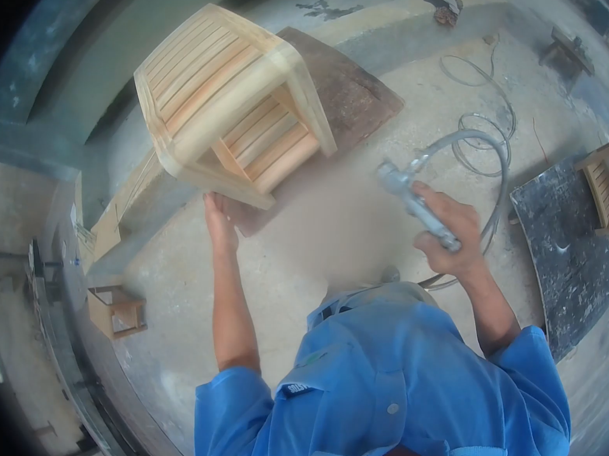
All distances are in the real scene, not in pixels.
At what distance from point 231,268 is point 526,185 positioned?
1423mm

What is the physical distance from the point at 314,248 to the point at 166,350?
69.75 inches

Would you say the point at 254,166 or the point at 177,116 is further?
the point at 254,166

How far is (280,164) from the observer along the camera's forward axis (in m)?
0.645

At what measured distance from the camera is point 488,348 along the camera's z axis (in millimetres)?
263

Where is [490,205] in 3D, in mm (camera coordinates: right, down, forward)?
(1107, -140, 1118)

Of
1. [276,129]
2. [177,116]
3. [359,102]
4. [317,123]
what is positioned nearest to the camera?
[177,116]

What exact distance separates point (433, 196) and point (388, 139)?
1281 millimetres

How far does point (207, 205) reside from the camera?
0.455 metres

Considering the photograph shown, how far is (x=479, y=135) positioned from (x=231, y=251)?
443 millimetres

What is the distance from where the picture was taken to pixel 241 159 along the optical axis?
0.674m

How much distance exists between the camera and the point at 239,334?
361 millimetres

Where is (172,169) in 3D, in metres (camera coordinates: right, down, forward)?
(-0.231, -0.101, 0.361)

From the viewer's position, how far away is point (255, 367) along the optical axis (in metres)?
0.351

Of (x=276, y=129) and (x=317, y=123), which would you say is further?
(x=276, y=129)

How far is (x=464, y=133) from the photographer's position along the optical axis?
0.703 feet

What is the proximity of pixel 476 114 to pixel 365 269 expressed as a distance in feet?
4.379

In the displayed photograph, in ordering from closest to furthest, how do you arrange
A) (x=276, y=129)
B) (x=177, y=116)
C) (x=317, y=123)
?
(x=177, y=116)
(x=317, y=123)
(x=276, y=129)

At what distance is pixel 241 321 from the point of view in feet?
1.237

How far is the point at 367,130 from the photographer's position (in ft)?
2.372

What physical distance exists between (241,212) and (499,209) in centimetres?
74.4

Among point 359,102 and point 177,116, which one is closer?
point 177,116

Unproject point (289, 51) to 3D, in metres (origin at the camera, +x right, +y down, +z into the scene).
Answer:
(-0.034, -0.293, 0.318)
